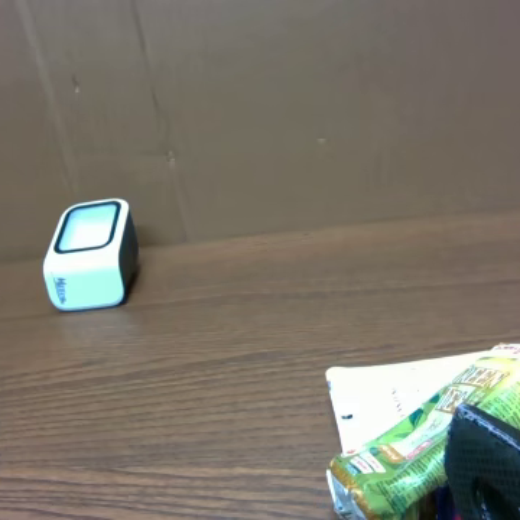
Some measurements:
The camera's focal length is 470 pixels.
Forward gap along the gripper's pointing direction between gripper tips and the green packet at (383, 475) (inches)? 3.4 in
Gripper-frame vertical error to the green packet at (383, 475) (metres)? 0.113 m down
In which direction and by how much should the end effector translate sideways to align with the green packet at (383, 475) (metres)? 0.078 m right
